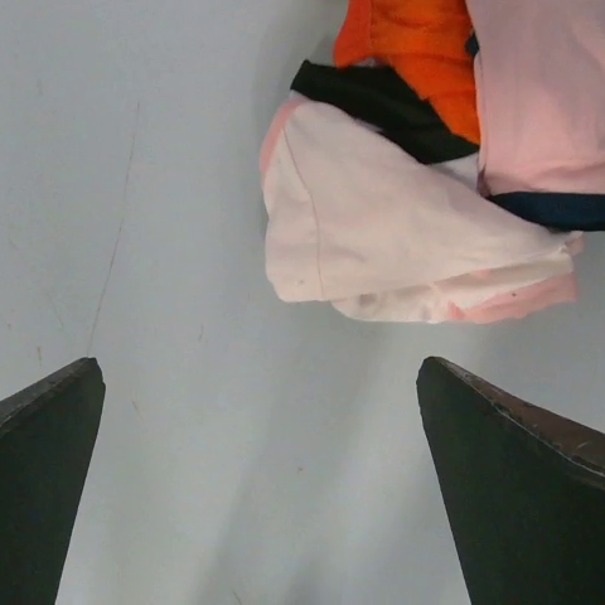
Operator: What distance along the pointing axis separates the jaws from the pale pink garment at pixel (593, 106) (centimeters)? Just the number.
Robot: 16
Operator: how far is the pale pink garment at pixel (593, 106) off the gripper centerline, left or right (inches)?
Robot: 6 to the right
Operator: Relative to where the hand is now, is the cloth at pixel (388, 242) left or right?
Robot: right
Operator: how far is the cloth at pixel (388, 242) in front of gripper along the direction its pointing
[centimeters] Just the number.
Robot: 14
